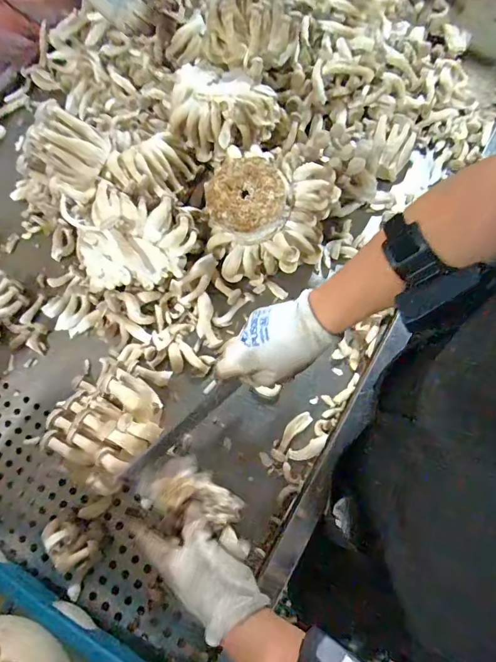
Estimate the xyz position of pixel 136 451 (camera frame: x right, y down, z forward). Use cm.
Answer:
(-12.4, 13.3, 46.0)

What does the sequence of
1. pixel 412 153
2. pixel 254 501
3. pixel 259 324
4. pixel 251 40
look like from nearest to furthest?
pixel 259 324, pixel 254 501, pixel 251 40, pixel 412 153

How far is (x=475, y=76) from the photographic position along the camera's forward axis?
81.3 cm

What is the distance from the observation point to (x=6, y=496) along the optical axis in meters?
0.565

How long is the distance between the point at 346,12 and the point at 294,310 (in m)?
0.671

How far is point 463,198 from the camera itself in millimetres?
346

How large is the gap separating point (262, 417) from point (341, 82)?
633 mm

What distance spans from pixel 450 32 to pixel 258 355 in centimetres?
86.2

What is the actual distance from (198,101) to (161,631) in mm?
718

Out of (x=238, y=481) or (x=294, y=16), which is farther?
(x=294, y=16)

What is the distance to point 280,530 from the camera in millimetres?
512

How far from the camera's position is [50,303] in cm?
64.1

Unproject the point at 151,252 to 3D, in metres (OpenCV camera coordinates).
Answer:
(-0.135, -0.110, 0.581)

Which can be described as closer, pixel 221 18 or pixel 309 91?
pixel 221 18

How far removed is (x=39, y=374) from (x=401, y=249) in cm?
53.6

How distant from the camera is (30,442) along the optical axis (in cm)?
59.0

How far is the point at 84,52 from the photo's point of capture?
2.628 feet

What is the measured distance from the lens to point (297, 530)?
1.653 ft

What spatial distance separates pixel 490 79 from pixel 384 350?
2.097 feet

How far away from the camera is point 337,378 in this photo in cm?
60.1

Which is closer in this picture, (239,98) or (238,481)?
(238,481)

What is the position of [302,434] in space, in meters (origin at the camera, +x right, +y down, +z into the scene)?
(0.073, 0.139, 0.561)

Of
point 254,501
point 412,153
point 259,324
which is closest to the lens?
point 259,324
